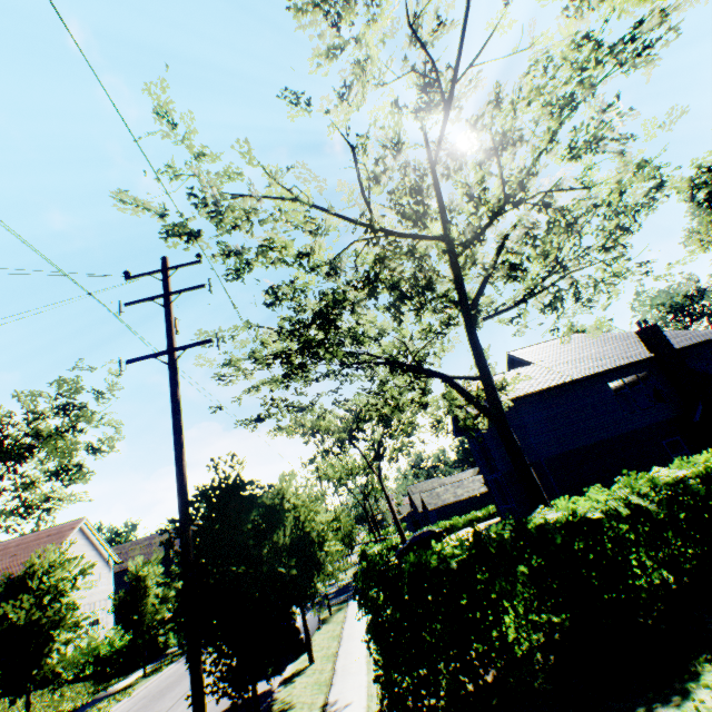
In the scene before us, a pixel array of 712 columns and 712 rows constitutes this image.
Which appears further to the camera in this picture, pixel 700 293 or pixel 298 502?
pixel 700 293

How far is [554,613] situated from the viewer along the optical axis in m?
7.83

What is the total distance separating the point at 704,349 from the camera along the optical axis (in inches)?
825

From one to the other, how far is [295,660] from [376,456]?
27.1 meters

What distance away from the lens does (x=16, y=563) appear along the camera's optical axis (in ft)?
104

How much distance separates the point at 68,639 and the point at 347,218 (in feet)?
67.5

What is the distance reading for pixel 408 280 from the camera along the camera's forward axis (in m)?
11.5

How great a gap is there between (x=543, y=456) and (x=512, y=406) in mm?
2936

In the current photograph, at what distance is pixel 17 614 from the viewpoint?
13688mm

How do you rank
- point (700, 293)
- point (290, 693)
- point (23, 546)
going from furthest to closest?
point (700, 293)
point (23, 546)
point (290, 693)

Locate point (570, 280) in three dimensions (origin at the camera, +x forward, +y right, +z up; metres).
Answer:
(11.98, 7.21, 2.53)

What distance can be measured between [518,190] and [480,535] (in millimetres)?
8014

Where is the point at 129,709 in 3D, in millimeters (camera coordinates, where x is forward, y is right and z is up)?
(15758, -10021, -15635)

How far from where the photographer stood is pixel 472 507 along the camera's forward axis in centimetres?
4691

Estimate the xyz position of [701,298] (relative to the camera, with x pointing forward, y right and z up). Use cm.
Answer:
(5950, 5773, 958)

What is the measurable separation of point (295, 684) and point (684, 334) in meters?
27.9

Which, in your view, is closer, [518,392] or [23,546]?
[518,392]

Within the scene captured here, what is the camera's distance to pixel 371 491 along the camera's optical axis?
188 ft

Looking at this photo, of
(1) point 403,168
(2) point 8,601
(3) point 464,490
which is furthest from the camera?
(3) point 464,490

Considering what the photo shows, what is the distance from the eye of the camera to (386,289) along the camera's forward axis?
39.2ft

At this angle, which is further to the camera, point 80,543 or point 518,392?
point 80,543

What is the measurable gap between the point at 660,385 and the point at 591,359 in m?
3.55

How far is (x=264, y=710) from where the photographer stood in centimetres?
1090
